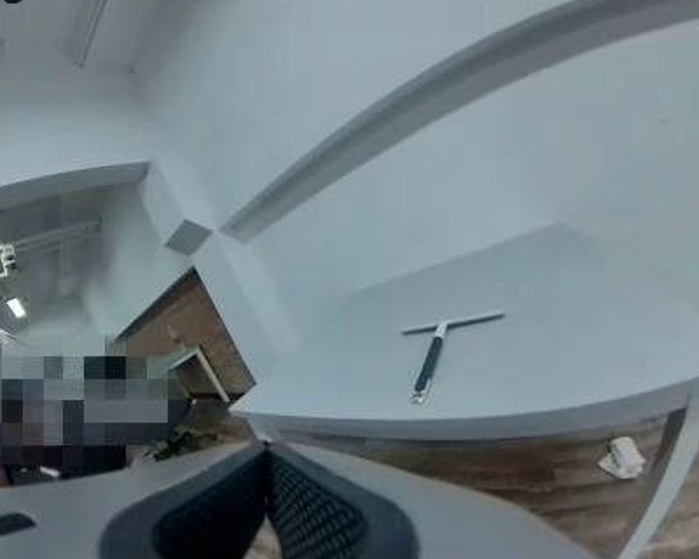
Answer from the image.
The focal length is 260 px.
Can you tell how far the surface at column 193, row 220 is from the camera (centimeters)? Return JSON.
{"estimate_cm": 142}
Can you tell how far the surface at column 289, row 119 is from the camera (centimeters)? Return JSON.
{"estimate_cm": 114}
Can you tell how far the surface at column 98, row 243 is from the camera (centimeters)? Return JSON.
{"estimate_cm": 254}
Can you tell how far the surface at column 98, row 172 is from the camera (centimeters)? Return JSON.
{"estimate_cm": 108}
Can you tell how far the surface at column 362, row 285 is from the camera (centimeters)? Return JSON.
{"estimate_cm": 146}
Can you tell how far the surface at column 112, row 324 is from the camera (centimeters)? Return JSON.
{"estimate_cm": 323}
